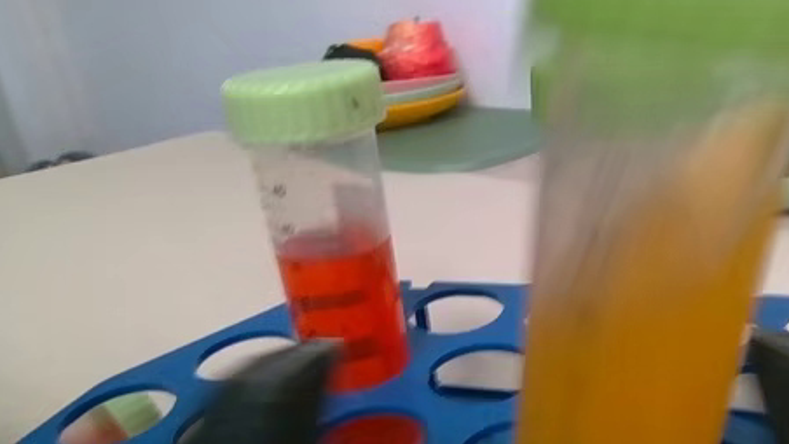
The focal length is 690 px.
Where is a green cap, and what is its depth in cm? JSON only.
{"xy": [318, 100], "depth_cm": 13.8}
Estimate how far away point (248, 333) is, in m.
0.202
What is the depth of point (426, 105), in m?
0.627
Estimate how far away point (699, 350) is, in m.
0.075
